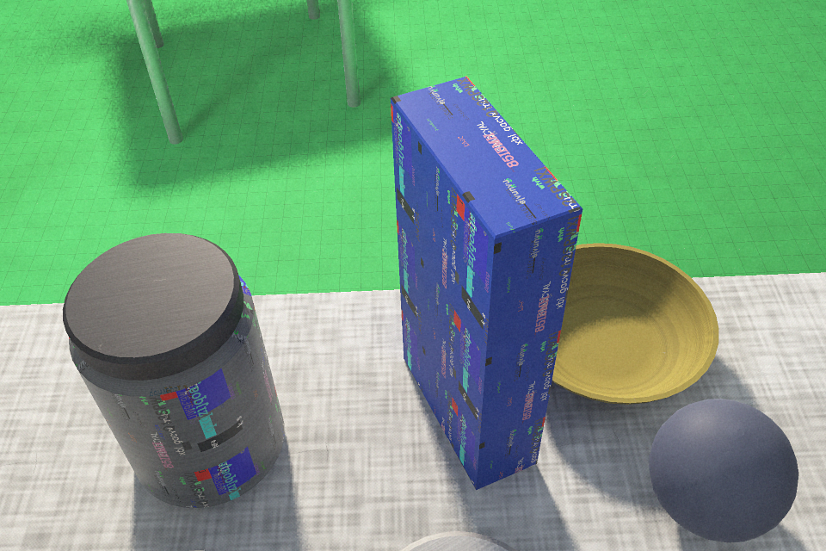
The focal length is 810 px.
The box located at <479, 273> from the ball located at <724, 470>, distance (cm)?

That's roughly 14.9 cm.

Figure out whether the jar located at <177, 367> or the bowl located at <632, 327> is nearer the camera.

The jar is nearer.

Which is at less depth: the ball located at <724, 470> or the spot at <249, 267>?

The ball located at <724, 470> is closer to the camera.

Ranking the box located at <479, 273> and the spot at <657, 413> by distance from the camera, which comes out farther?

It's the spot at <657, 413>.

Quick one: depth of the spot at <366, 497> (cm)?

It's 41.9 cm away.

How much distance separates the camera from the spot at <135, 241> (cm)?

It's about 37.0 cm away.

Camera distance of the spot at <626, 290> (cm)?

Roughly 49.8 cm from the viewpoint.

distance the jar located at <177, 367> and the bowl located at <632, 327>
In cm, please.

Estimated: 27.4 cm.

